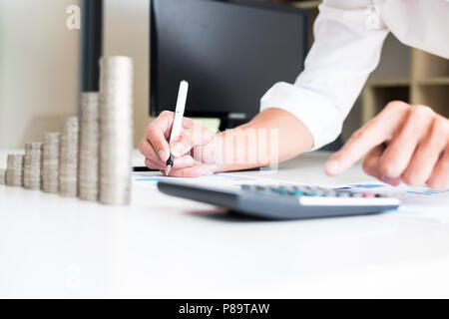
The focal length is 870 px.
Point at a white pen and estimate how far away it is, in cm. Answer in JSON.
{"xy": [178, 120], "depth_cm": 101.2}
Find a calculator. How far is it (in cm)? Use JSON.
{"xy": [283, 199], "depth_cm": 65.6}
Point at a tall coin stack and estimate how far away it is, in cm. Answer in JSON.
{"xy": [116, 130], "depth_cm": 69.3}
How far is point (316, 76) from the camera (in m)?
1.261
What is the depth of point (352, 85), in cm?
128.4
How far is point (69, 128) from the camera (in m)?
0.737
